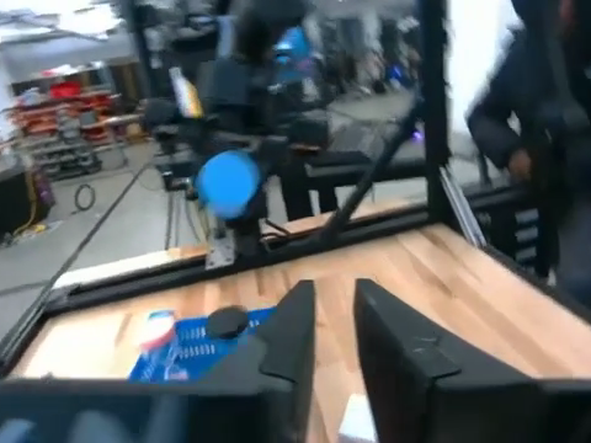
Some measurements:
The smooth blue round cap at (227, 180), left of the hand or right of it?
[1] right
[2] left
2

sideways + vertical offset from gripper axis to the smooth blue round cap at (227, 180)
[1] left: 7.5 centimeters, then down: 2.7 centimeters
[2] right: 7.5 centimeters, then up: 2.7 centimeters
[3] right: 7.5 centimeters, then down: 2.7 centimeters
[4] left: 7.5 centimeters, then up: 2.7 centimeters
1

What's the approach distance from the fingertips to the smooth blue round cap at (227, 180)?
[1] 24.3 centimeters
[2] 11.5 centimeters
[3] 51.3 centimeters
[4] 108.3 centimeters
1

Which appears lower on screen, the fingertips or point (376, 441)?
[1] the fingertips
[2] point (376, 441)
2

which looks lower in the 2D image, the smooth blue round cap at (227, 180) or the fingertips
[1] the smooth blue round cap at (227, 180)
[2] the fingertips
2

